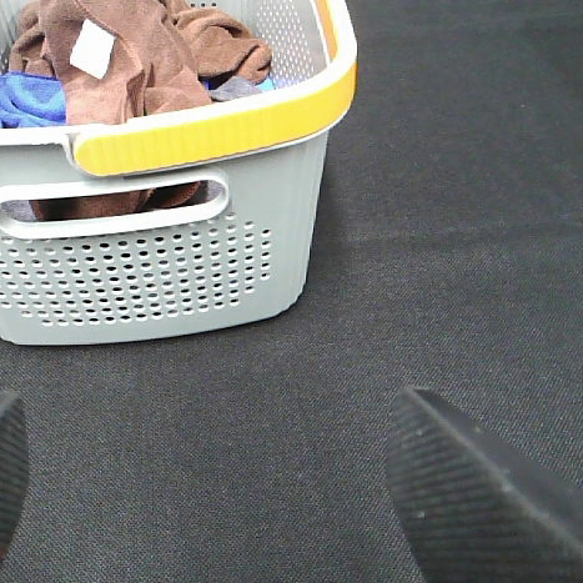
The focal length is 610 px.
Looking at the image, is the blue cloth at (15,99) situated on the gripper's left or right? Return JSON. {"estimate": "left"}
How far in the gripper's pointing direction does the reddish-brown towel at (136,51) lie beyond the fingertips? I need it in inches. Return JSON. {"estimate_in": 15.8}
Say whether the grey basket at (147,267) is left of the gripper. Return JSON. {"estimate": true}
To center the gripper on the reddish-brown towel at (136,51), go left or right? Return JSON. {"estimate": "left"}
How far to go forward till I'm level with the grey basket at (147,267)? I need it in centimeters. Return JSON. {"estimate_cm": 23.8}
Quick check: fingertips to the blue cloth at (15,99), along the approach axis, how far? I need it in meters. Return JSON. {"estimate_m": 0.402}
